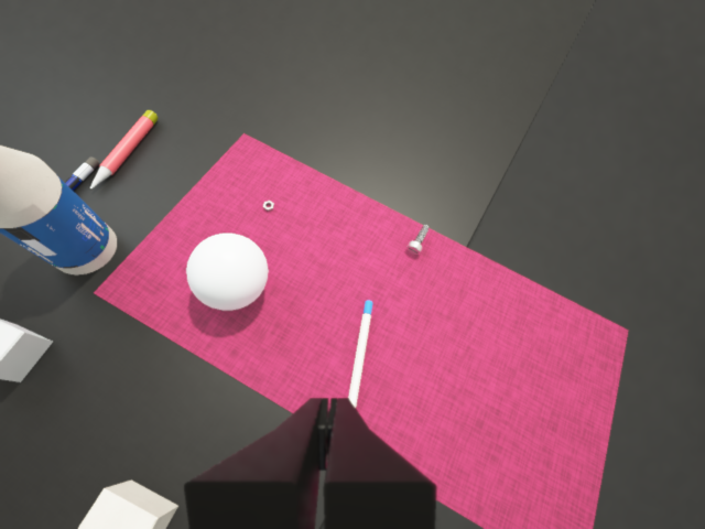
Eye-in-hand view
The range from the camera to the spot at pixel (546, 434) is 316mm.
The block at (19, 351) has a depth from the camera of 275mm.
From the viewpoint of this photo, the spot at pixel (464, 93) is 490mm away.
